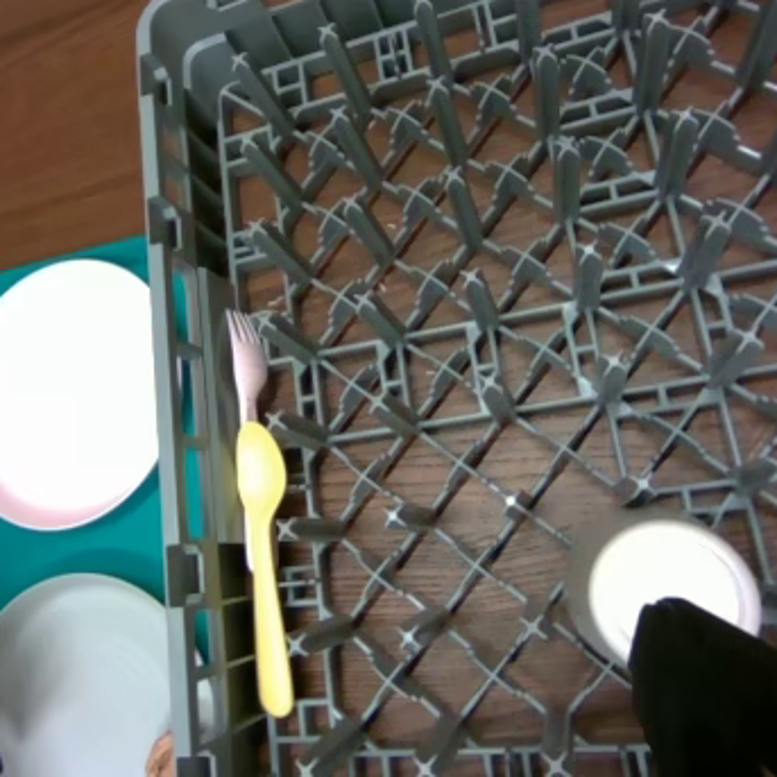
To grasp the grey rack at [594, 200], the jaws have to slide right.
Along where the gripper points, the separation between its tips and the grey rack at [594, 200] is 0.342 metres.
To be level with the yellow spoon at [257, 451], the gripper must still advance 0.274 metres.
Aligning the TCP with the yellow spoon at [257, 451] requires a shift to the left.
